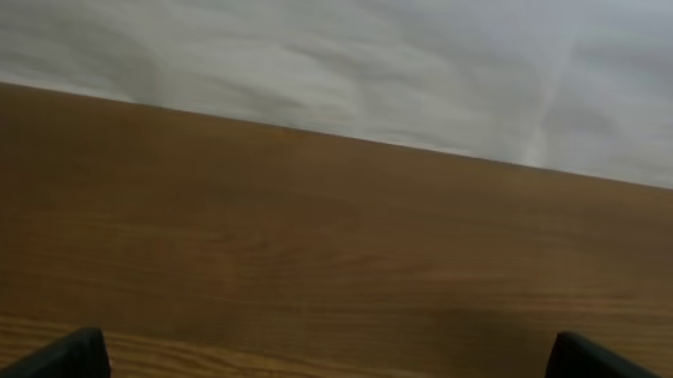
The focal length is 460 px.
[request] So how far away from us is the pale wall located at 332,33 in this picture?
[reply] About 0.583 meters.
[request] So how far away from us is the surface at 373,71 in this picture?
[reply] About 0.606 meters.
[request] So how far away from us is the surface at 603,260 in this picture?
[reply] About 0.472 meters.
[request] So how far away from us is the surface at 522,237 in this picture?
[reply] About 0.486 meters.
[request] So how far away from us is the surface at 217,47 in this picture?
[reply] About 0.593 meters.
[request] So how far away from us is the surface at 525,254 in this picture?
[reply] About 0.457 meters.
